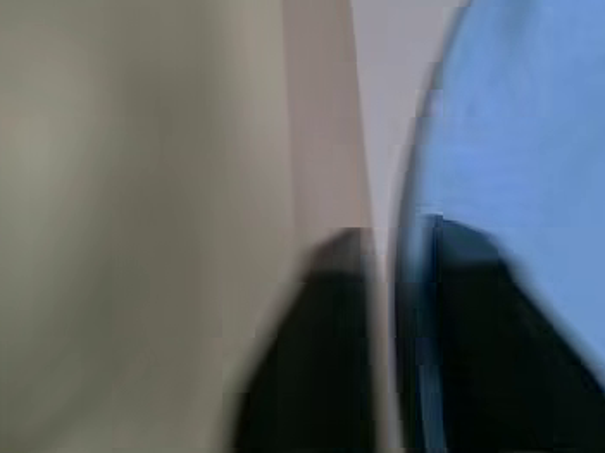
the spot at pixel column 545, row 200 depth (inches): 5
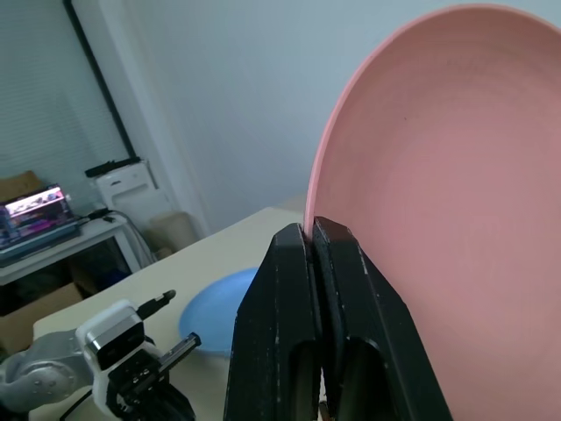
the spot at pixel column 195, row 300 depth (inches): 21
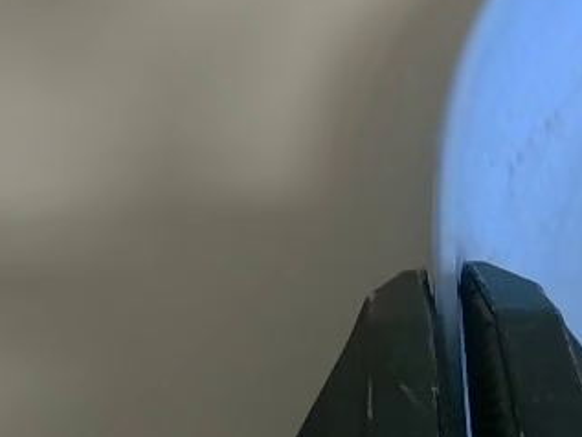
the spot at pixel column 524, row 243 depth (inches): 4
